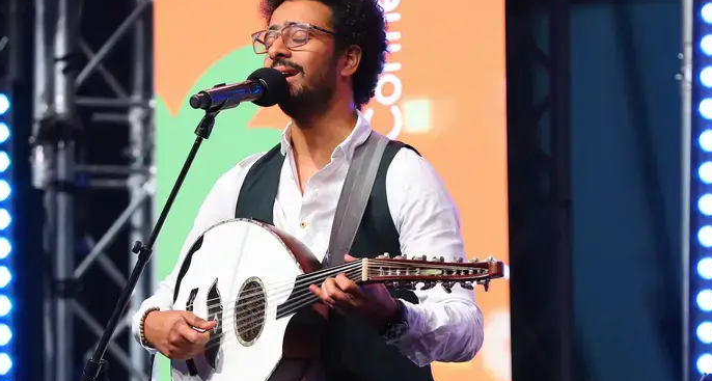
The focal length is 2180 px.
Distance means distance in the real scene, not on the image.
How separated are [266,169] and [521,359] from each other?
4186 millimetres

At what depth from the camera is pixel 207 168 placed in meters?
9.28

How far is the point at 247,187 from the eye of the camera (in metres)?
6.40

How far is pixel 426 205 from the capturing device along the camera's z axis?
5743 mm

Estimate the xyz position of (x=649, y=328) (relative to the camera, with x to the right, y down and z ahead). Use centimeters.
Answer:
(137, 64, 1017)

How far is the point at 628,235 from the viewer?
1028 cm

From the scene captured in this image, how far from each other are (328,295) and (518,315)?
18.2 ft

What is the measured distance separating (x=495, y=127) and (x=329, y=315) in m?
2.82

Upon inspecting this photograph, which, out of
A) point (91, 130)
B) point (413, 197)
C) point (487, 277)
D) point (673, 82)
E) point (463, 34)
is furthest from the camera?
point (91, 130)

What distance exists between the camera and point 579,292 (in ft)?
34.0

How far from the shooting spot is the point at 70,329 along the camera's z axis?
1065 centimetres

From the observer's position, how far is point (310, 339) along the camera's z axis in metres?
5.51

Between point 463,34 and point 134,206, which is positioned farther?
point 134,206

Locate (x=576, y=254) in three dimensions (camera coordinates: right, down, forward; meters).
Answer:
(1.05, 0.31, 10.39)

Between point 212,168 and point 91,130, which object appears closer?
point 212,168

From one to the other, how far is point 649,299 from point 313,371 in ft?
15.7

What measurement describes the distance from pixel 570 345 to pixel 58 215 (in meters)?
2.62

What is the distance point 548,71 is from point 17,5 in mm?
2656

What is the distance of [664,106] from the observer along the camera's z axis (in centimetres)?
1025

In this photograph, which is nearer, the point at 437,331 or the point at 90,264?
the point at 437,331

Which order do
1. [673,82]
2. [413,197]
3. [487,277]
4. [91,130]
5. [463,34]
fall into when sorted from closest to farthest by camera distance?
[487,277] → [413,197] → [463,34] → [673,82] → [91,130]

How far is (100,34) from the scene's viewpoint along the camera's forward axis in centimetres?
1236

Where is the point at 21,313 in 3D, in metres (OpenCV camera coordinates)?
(-1.57, 0.57, 10.19)
